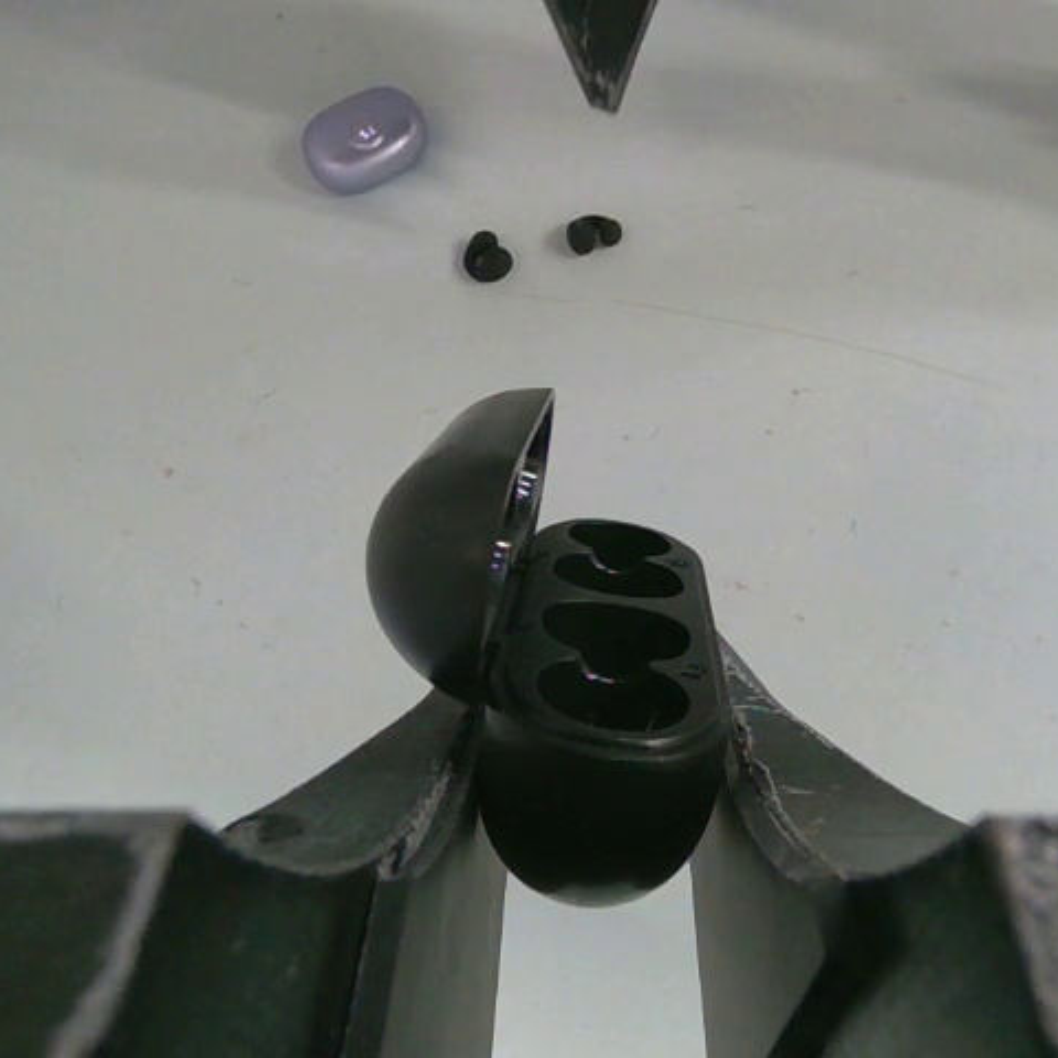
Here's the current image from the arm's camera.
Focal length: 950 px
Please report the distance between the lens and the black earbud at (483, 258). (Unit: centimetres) 46.5 cm
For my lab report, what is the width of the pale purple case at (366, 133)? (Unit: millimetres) 63 mm
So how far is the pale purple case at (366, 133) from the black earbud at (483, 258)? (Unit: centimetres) 8.9 cm
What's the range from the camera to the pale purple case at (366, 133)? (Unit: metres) 0.472 m
